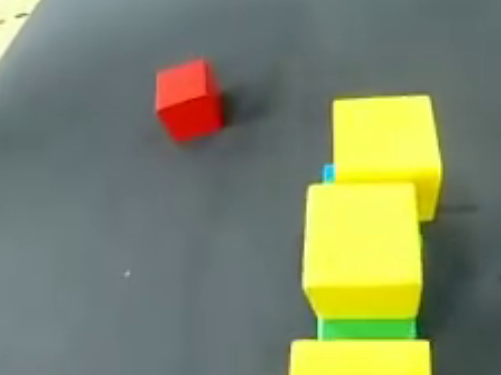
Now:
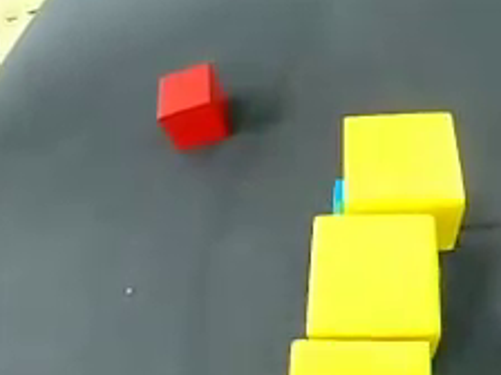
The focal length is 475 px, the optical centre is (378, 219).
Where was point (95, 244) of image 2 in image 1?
[91, 235]
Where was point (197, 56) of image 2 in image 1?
[191, 53]
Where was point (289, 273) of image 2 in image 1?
[282, 258]
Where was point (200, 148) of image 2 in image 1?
[196, 140]
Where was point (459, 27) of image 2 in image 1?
[443, 26]
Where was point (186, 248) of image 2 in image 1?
[182, 237]
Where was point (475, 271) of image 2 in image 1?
[455, 248]
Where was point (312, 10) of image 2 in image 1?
[301, 9]
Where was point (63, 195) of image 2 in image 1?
[60, 188]
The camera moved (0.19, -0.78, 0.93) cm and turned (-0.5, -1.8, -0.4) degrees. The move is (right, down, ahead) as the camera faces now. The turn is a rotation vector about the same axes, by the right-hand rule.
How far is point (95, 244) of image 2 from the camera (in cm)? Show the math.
Match in image 1: (91, 235)
Lens distortion: too large to triangulate
Estimated depth ~ 21.5 cm
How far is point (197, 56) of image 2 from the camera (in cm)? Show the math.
Match in image 1: (191, 53)
Lens distortion: too large to triangulate
Estimated depth ~ 27.4 cm
